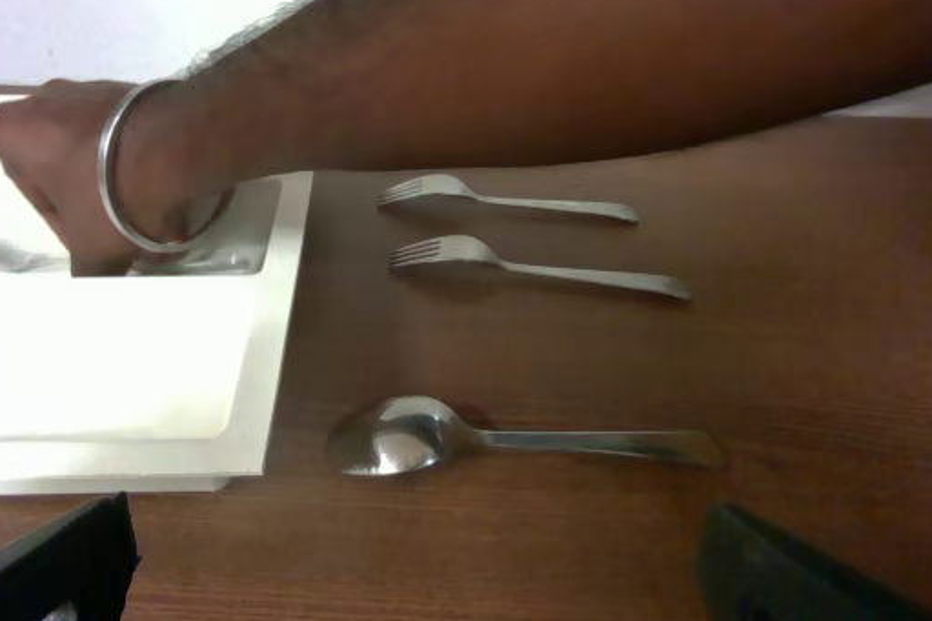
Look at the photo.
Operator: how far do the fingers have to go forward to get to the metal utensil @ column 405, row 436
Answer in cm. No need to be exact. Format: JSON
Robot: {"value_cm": 16}
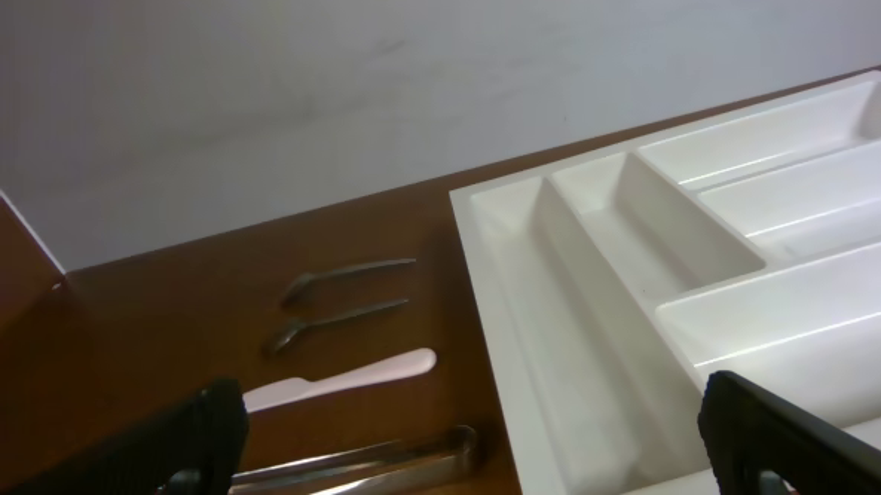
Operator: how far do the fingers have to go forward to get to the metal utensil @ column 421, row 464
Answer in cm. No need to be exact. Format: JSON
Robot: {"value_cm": 11}
